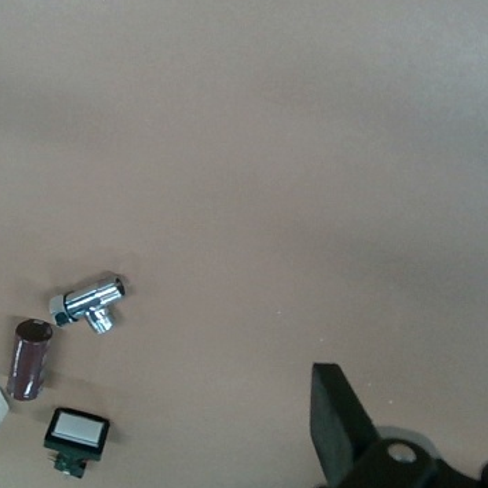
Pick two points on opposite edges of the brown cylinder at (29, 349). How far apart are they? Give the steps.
True size ≈ 6.9 cm
Opposite edges: (18, 400), (37, 319)
Size in the image = √((37 − 18)² + (400 − 319)²) = 83 px
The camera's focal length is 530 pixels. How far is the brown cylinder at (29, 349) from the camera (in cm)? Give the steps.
Distance = focal length × true size / size in the image = 530 × 6.9 / 83 = 44.1 cm
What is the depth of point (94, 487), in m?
0.497
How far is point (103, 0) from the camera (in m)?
0.357
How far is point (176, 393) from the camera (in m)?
0.455
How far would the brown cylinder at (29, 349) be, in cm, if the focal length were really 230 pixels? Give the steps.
Distance = focal length × true size / size in the image = 230 × 6.9 / 83 = 19.1 cm
